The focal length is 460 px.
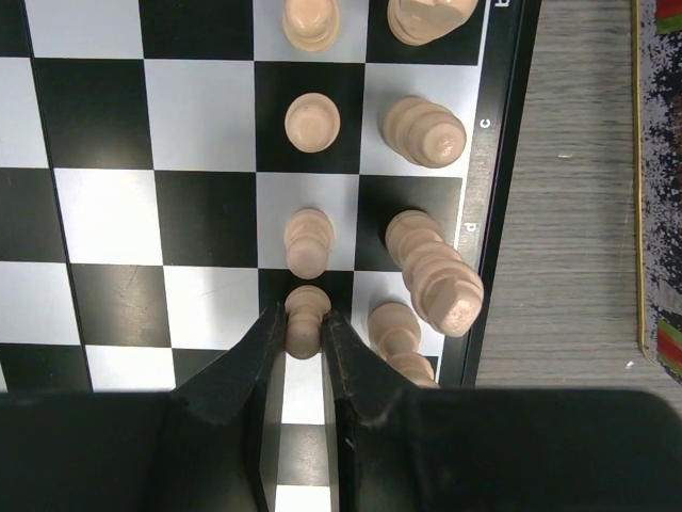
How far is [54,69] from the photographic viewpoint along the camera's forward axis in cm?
12.8

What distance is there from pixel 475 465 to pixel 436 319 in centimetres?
7.1

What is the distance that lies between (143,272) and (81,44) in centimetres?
7.0

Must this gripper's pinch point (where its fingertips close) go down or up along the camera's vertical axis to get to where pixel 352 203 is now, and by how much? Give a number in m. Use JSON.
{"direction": "up", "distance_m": 0.036}

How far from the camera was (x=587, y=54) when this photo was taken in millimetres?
149

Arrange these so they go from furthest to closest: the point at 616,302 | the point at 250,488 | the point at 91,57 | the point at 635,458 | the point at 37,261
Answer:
1. the point at 616,302
2. the point at 37,261
3. the point at 91,57
4. the point at 250,488
5. the point at 635,458

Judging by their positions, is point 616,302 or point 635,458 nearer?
point 635,458

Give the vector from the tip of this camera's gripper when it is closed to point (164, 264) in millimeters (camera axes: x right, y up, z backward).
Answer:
(-46, 17, -1)

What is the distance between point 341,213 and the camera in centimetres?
14.6

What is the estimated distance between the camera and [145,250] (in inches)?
5.79

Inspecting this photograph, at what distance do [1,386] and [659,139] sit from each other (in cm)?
24.1

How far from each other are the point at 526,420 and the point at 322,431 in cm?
15.4

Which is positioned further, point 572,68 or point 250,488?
point 572,68

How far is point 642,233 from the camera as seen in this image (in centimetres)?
16.6

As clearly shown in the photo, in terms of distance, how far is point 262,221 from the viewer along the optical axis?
14.6 centimetres

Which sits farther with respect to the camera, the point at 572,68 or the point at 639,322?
the point at 639,322

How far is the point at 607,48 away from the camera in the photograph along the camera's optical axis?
14.8 cm

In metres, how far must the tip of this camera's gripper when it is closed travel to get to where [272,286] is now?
0.015

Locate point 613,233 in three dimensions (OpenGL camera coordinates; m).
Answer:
(0.096, 0.008, -0.169)

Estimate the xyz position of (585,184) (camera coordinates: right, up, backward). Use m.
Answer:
(0.083, 0.025, -0.163)

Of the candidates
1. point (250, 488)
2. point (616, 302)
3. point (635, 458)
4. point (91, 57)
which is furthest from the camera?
point (616, 302)

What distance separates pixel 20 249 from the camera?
5.72 inches

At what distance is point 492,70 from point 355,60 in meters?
0.039

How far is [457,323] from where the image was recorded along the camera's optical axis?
9.9 centimetres

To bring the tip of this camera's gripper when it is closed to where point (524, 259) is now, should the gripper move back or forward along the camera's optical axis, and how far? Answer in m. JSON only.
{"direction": "forward", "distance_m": 0.023}

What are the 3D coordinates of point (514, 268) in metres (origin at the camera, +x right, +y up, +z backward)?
(0.063, -0.005, -0.173)

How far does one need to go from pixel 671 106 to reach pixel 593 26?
33 millimetres
